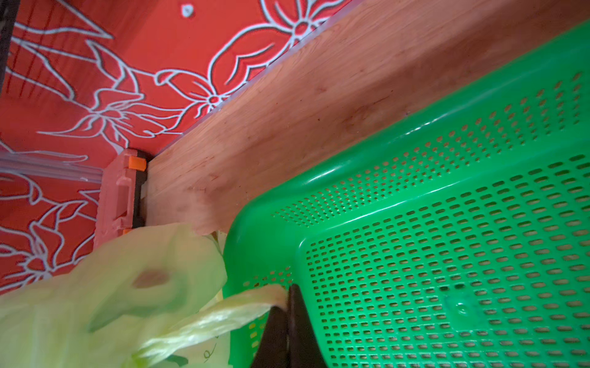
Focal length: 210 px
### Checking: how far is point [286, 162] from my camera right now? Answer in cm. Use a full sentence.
In this image, the depth of point [286, 162] is roughly 31.7 centimetres.

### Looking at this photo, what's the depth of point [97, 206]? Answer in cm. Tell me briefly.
Point [97, 206] appears at a camera distance of 66.0 centimetres.

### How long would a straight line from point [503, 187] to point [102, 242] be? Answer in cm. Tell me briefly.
distance from point [503, 187] to point [102, 242] is roughly 79.7 centimetres

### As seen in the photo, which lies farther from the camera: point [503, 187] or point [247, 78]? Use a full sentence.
Between point [247, 78] and point [503, 187], the one that lies farther from the camera is point [247, 78].

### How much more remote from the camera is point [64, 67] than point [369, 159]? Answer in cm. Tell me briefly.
Relative to point [369, 159], point [64, 67] is further back by 18.1 centimetres.

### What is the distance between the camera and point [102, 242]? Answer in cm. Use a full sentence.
From the look of it, point [102, 242] is 55.6 centimetres from the camera.

